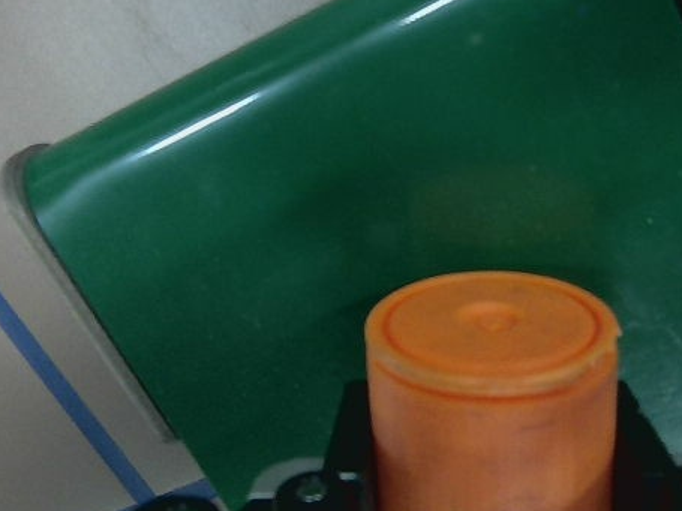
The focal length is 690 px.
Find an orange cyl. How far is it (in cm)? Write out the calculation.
Pixel: (490, 366)
Edges: (370, 399), (615, 399)
Span in pixels = 615 - 370 = 245 px
Real span ≈ 4.4 cm
Distance = focal length * real span / span in pixels = 690 * 4.4 / 245 = 12.4 cm
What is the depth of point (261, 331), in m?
0.165
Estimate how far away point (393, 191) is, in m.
0.152
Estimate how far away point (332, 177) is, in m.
0.152
